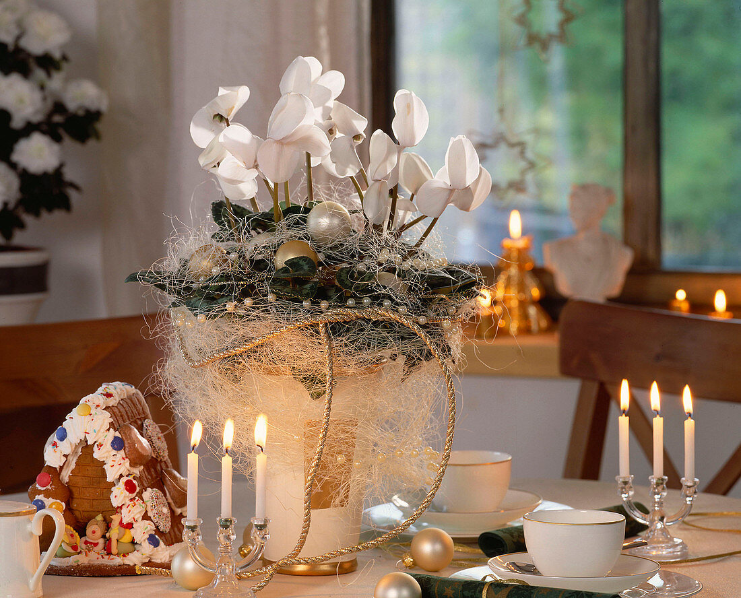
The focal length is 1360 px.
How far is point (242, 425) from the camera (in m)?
1.22
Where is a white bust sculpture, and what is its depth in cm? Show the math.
Pixel: (589, 250)
Edge pixels: (587, 299), (589, 183)
Size in pixels = √((589 - 587)² + (299 - 183)²) = 116 px
Real size ≈ 21.8 cm
Distance from the camera = focal length × real size / size in pixels = 1360 × 21.8 / 116 = 255.6 cm
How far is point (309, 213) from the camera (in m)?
1.18
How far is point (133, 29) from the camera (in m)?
2.60
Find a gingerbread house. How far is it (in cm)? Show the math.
Pixel: (111, 486)
Edge pixels: (102, 385), (120, 574)
Size in pixels = √((120 - 102)² + (574 - 385)²) = 190 px
Real size ≈ 16.9 cm
Distance from the camera = focal length × real size / size in pixels = 1360 × 16.9 / 190 = 121.0 cm
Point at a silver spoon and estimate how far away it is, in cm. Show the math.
Pixel: (535, 572)
Edge pixels: (509, 569), (645, 541)
Size in pixels = √((645 - 509)² + (569 - 541)²) = 139 px
Real size ≈ 11.7 cm
Distance from the camera = focal length × real size / size in pixels = 1360 × 11.7 / 139 = 114.5 cm
